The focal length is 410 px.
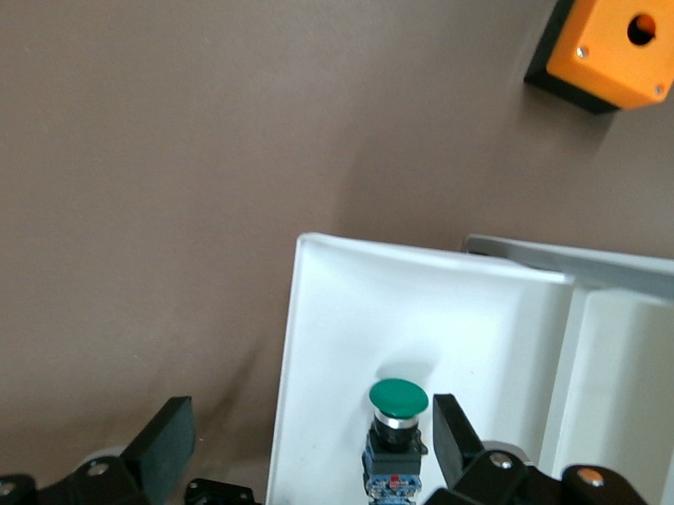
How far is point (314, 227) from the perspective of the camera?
0.34m

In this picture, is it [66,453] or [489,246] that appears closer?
[489,246]

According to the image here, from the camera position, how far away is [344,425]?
0.28m

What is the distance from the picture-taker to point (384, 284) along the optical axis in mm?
272

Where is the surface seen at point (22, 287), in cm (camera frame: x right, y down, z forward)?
(-25.6, 2.7, 32.6)

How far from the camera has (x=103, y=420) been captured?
350mm

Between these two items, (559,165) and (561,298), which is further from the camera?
(559,165)

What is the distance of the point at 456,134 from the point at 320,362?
0.22 meters

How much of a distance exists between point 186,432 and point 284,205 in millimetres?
219

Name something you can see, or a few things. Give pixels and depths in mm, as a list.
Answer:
- green button (399, 398): 256 mm

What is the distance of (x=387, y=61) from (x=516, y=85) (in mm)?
111

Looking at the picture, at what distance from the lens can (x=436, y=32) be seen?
1.064 ft

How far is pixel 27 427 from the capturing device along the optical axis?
1.131 feet

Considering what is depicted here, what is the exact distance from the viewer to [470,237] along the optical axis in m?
0.35

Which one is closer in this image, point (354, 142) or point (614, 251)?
point (354, 142)

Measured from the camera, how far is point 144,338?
13.47 inches

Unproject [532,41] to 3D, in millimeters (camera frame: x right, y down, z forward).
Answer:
(159, -175, 332)

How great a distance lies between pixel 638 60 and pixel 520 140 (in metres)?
0.09
